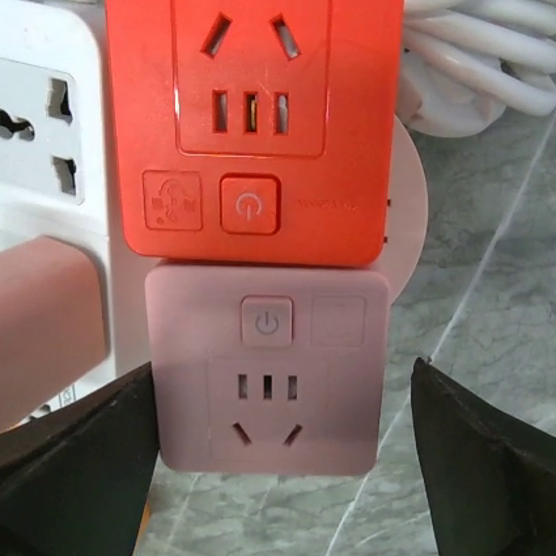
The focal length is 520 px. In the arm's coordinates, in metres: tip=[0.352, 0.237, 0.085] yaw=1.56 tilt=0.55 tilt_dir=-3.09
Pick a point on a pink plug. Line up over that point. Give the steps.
Pink plug: at (271, 353)
Spot straight below the gripper: (286, 375)
Gap right in the image ≈ -0.002 m
Gap up in the image ≈ 0.015 m
Image right, in the arm's axes = (cos(yaw), sin(yaw)) = (cos(1.56), sin(1.56)) = (0.011, 1.000)
Image up, in the arm's axes = (-sin(yaw), cos(yaw)) = (-1.000, 0.011)
Move = gap right × image right + gap up × image up = -0.002 × (0.011, 1.000) + 0.015 × (-1.000, 0.011) = (-0.015, -0.002) m
Goal = tip + move = (0.352, 0.237) + (-0.015, -0.002) = (0.337, 0.235) m
Length of the move = √((-0.015)² + (-0.002)²) = 0.015 m
Lined up to begin with (within 0.02 m)? 0.015 < 0.02, so yes
